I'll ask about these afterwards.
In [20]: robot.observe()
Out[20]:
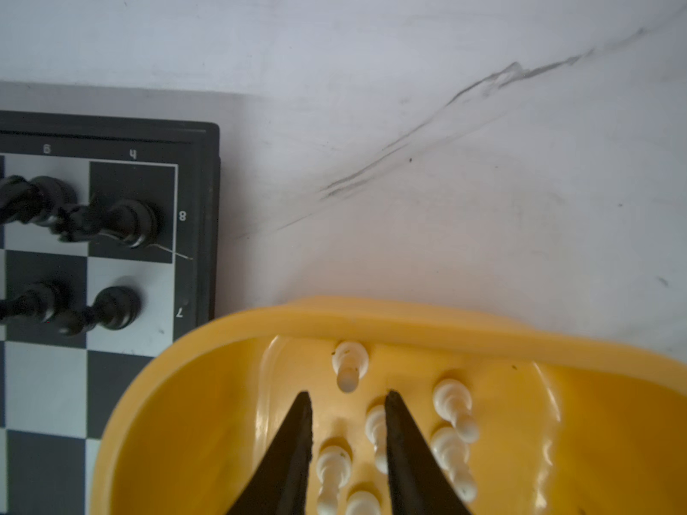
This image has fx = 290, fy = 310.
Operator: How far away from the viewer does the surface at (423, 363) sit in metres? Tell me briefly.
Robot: 0.126 m from the camera.
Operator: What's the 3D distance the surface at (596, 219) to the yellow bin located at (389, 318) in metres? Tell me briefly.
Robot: That's roughly 0.114 m.
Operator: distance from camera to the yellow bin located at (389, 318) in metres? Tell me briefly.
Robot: 0.063 m.
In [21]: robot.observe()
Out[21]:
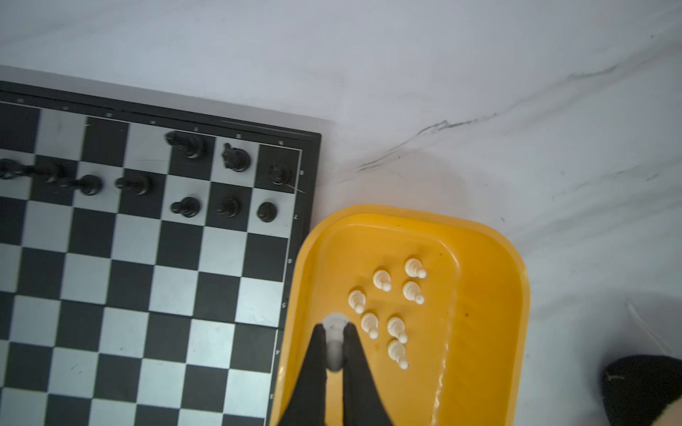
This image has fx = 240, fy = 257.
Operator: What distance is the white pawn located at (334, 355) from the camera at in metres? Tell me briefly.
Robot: It's 0.089 m away.
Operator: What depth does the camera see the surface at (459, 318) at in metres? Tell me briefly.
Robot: Around 0.218 m.
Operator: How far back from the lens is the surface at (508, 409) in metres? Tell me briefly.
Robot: Estimated at 0.162 m.
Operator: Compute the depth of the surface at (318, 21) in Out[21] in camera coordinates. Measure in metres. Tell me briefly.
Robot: The depth is 0.224 m.
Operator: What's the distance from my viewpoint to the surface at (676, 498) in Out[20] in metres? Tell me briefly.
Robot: 0.084 m.
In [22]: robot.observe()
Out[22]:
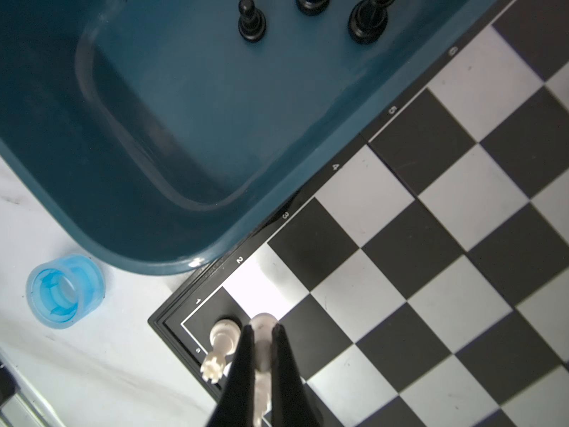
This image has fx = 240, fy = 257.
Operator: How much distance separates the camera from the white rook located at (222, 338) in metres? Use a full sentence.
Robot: The camera is 0.130 m from the white rook located at (222, 338).
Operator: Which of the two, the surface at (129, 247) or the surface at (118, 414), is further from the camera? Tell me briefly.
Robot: The surface at (118, 414).
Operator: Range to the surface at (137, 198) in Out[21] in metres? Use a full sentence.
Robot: The camera is 0.197 m from the surface at (137, 198) in Out[21].
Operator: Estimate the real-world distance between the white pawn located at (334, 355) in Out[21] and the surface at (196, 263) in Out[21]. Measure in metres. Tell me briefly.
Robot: About 0.158 m, straight-line.
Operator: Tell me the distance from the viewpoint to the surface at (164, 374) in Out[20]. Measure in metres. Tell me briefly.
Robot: 0.068 m from the camera.
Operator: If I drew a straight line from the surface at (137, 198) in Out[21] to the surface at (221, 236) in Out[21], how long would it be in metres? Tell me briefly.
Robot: 0.075 m or so.
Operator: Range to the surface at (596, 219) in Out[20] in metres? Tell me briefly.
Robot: It's roughly 0.118 m from the lens.
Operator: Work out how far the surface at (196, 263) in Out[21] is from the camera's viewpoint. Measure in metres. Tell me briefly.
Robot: I'd say 0.199 m.
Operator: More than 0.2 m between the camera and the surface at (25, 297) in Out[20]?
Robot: no
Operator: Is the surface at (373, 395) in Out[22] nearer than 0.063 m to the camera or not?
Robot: no
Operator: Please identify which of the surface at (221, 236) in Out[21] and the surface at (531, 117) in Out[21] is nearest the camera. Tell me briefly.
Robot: Looks like the surface at (221, 236) in Out[21].
